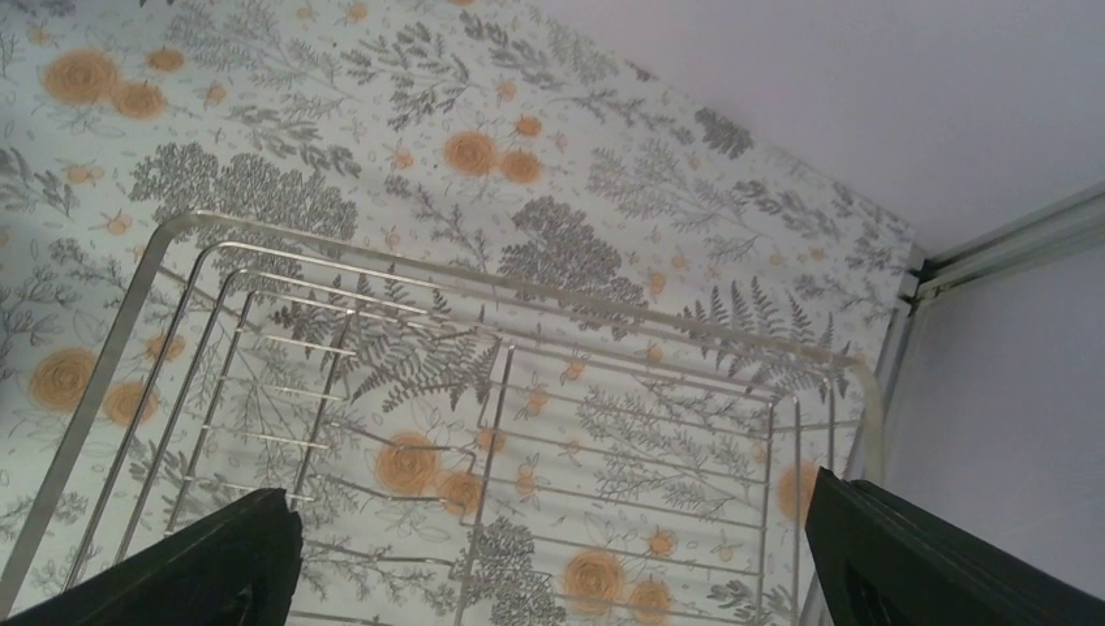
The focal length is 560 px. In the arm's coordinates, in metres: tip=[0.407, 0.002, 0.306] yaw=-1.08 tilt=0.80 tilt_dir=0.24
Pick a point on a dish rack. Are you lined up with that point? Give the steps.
Dish rack: pixel (527, 440)
Where the gripper would land if lowered straight down: (463, 507)
Gap right in the image ≈ 0.042 m
Gap up in the image ≈ 0.044 m
Image right, in the arm's axes = (cos(yaw), sin(yaw)) = (cos(-1.08), sin(-1.08)) = (0.471, -0.882)
Image up, in the arm's axes = (-sin(yaw), cos(yaw)) = (0.882, 0.471)
Move = gap right * image right + gap up * image up = 0.042 * (0.471, -0.882) + 0.044 * (0.882, 0.471) = (0.059, -0.016) m
New position = tip + move = (0.407, 0.002) + (0.059, -0.016) = (0.466, -0.014) m
Length of the move = sqrt(0.059^2 + (-0.016)^2) = 0.061 m
Lined up (within 0.02 m)? 0.061 >= 0.02, so no
